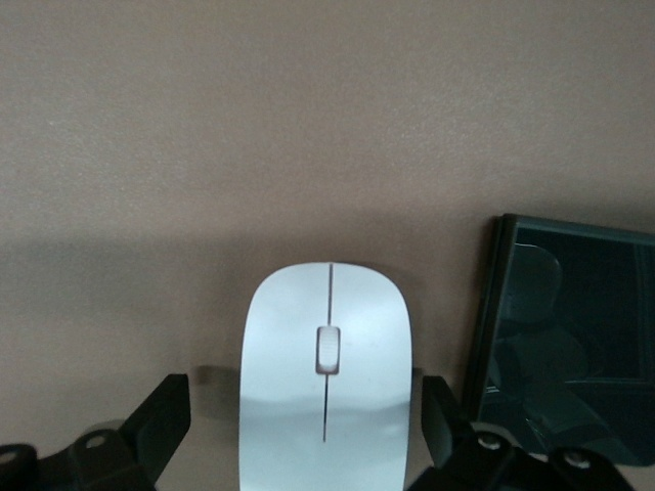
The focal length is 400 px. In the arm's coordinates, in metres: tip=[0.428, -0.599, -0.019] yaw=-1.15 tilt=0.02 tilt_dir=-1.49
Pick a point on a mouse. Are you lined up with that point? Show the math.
Mouse: pixel (325, 386)
Going straight down, the gripper lands at: (305, 399)
Offset right in the picture ≈ 0.009 m
Offset up in the picture ≈ 0.022 m
Picture right, in the arm's axes = (cos(yaw), sin(yaw)) = (cos(-1.15), sin(-1.15)) = (0.408, -0.913)
Picture up, in the arm's axes = (-sin(yaw), cos(yaw)) = (0.913, 0.408)
Move = offset right × picture right + offset up × picture up = 0.009 × (0.408, -0.913) + 0.022 × (0.913, 0.408) = (0.024, 0.001) m
New position = tip + move = (0.428, -0.599) + (0.024, 0.001) = (0.452, -0.598) m
Length of the move = √(0.024² + 0.001²) = 0.024 m
Lined up (within 0.02 m)? 0.024 ≥ 0.02, so no
